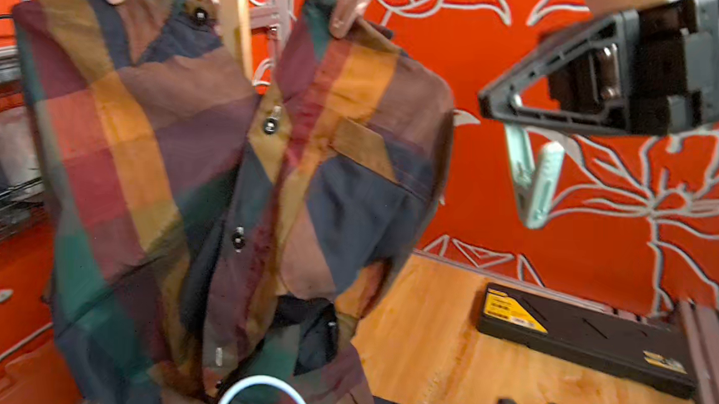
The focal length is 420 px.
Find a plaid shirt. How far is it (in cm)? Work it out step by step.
Location: (241, 211)
Edges: (52, 216), (438, 199)
Span in the image = √((438 - 52)² + (216 - 199)²) = 386 px
Physical span ≈ 28.9 cm
Distance from the camera = focal length × physical span / span in the image = 420 × 28.9 / 386 = 31.4 cm
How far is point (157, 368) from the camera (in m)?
0.424
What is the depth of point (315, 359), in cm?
39.4
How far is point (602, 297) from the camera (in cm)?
71.6
